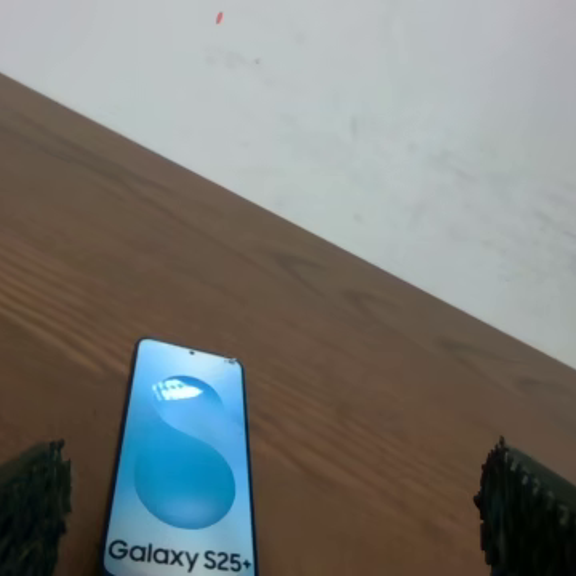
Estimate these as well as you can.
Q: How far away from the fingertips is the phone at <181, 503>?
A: Approximately 19.0 centimetres.
